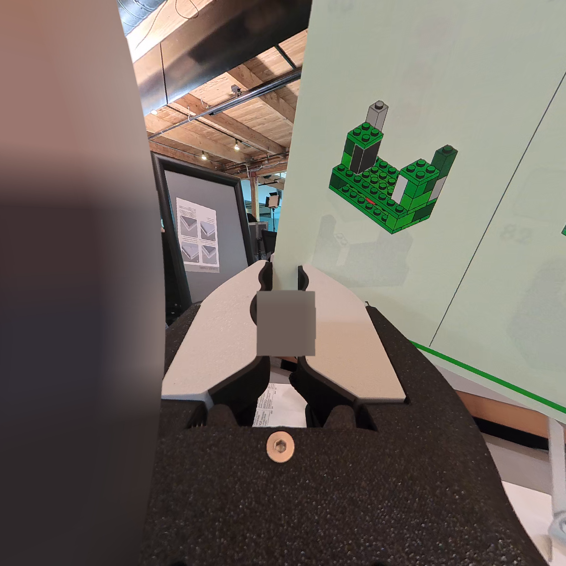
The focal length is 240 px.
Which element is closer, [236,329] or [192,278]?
[236,329]

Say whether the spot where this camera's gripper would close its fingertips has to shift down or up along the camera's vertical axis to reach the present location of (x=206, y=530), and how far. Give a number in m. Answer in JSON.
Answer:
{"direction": "down", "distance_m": 0.051}

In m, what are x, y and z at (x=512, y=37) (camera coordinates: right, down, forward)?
(0.085, -0.091, 0.088)

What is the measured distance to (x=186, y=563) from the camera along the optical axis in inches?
1.43

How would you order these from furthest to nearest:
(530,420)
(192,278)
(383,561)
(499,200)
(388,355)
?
(192,278)
(530,420)
(499,200)
(388,355)
(383,561)

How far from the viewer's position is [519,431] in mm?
304

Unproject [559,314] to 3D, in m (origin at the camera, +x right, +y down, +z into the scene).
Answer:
(0.113, 0.013, 0.097)

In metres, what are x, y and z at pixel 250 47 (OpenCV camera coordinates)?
(-0.270, -1.931, 1.950)

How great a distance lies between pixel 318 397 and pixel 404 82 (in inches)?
5.20

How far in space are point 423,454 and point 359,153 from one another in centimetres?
11.9

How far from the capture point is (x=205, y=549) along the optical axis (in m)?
0.037

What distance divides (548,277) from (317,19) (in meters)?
0.149

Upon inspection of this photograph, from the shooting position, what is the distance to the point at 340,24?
105 millimetres

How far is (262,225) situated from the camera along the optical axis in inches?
83.96

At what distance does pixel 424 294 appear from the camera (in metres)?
0.117

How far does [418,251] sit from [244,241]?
0.544 m

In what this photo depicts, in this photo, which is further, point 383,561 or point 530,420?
point 530,420

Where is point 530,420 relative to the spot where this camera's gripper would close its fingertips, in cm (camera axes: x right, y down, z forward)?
(29.5, 17.4, 14.0)

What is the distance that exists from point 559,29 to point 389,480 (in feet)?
0.502

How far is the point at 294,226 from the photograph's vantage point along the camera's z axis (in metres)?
0.131

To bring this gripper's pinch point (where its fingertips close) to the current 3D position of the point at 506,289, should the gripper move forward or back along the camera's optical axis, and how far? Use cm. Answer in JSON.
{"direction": "back", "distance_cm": 4.0}

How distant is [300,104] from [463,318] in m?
0.129

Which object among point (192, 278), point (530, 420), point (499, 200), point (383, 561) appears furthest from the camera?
point (192, 278)

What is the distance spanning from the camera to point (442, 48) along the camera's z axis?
9.6 cm

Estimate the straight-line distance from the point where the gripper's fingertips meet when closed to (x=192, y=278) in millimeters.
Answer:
385

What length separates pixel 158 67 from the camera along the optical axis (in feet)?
8.079
